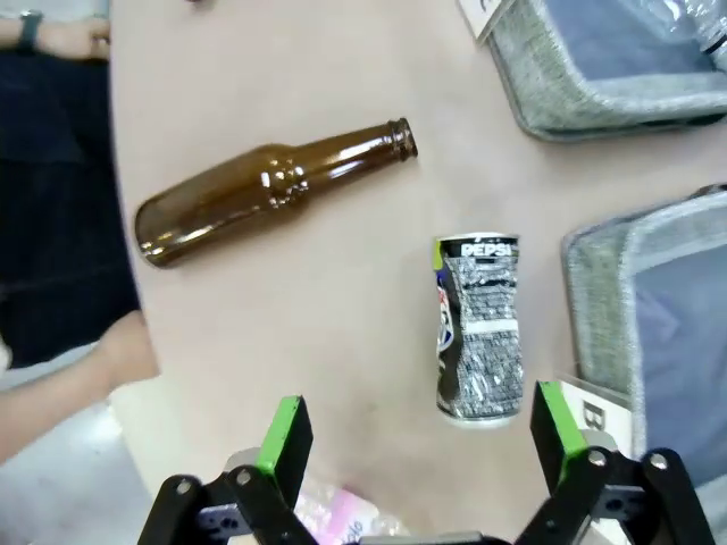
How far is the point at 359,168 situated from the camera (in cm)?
23.3

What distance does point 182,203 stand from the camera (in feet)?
0.78

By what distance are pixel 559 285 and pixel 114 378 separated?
1.220ft

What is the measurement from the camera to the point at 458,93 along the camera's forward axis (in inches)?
9.89

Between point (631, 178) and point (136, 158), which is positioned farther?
point (136, 158)

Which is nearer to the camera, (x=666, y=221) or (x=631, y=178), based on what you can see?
(x=666, y=221)

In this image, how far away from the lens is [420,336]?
0.890ft

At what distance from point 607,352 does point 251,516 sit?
203 millimetres

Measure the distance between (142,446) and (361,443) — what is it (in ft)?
0.70

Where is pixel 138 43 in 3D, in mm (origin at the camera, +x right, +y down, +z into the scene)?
(-216, -231, 286)

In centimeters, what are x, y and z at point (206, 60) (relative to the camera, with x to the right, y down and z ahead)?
(-13.4, -18.9, 27.7)

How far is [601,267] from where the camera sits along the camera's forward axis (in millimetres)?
196

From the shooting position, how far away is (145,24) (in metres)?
0.28

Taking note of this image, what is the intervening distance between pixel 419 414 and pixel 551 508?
0.677 ft

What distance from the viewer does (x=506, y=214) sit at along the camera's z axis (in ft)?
0.83

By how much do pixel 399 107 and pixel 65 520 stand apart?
78.49 inches

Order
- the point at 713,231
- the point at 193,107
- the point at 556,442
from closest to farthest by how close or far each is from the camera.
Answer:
the point at 556,442 < the point at 713,231 < the point at 193,107

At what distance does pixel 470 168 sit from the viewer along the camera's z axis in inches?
10.05

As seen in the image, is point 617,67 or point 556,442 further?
point 617,67

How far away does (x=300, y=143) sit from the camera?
0.890 ft

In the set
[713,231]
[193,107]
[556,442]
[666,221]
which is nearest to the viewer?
[556,442]

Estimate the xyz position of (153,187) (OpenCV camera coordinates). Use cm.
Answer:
(-17.7, -8.6, 29.5)

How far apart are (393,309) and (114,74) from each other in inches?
13.27
